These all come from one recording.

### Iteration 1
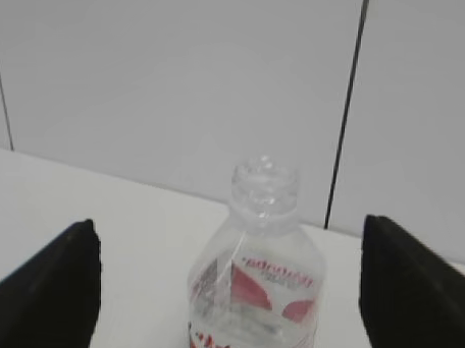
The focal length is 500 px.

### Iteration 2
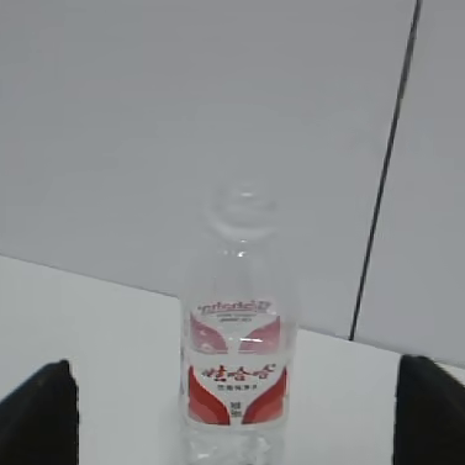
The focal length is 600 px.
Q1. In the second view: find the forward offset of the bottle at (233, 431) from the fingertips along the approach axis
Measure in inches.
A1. The axial distance from the jaws to the bottle at (233, 431) is 6.1 in.

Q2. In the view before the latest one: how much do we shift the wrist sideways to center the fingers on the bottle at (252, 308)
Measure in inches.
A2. With respect to the gripper tips, the lateral displacement of the bottle at (252, 308) is 0.5 in right.

